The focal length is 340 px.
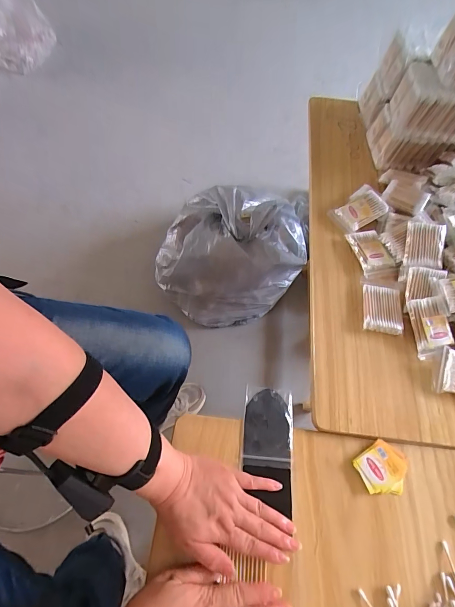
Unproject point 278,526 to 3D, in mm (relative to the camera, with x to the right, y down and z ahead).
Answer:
(58, 254, 386)

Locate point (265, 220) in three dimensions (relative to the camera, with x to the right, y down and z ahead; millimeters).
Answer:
(112, -243, 997)

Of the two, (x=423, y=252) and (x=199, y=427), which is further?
(x=423, y=252)

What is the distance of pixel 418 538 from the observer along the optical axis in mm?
397

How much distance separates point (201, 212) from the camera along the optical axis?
3.541 ft

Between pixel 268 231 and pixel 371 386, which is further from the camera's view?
pixel 268 231

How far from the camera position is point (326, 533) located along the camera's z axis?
0.399m

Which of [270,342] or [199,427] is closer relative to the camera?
[199,427]

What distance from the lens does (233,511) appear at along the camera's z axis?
0.373 metres

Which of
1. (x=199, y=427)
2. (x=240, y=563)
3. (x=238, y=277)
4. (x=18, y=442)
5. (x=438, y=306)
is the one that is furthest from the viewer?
(x=238, y=277)

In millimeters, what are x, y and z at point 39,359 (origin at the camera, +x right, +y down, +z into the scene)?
(-127, 37, 229)

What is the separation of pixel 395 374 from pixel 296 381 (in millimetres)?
553

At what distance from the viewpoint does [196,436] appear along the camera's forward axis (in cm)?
44.0

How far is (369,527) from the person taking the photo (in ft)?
1.314

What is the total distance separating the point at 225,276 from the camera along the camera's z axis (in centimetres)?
93.4

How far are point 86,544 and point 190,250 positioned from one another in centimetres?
68.9

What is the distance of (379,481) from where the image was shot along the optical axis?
0.416 meters

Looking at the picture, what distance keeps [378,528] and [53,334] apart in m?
0.418

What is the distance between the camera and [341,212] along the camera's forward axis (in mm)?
619

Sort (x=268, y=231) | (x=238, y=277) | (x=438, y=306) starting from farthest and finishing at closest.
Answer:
(x=268, y=231) → (x=238, y=277) → (x=438, y=306)

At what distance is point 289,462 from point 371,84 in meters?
0.807

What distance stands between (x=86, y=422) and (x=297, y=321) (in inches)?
33.99

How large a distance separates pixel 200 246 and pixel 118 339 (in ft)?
1.609
